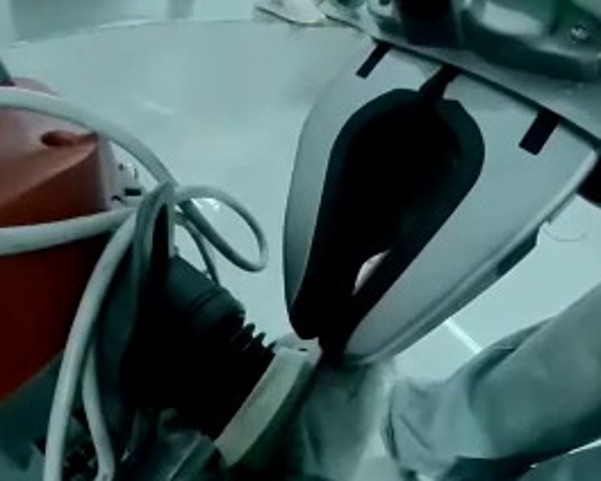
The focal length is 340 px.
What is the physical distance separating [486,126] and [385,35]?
5.6 cm

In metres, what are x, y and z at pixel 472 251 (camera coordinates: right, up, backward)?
(0.047, -0.002, -0.093)

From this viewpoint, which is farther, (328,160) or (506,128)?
(328,160)

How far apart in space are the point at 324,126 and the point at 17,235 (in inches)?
4.31

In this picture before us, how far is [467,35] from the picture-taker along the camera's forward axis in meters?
0.106

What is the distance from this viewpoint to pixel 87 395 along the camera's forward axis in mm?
93

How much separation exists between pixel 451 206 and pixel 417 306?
0.030 meters

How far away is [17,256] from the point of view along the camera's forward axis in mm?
77

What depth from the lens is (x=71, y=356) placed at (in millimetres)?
91

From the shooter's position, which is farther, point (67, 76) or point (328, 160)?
point (67, 76)

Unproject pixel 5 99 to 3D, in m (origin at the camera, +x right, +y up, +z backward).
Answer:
(-0.087, 0.049, -0.082)

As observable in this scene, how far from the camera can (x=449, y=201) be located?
0.100m

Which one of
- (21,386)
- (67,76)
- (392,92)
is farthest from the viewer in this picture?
(67,76)

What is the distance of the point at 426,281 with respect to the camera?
9.7 cm

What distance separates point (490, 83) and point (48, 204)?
13.7 cm

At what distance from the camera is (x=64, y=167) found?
0.091 m

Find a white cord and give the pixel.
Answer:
[14,240]

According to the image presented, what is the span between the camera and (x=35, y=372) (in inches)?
3.52
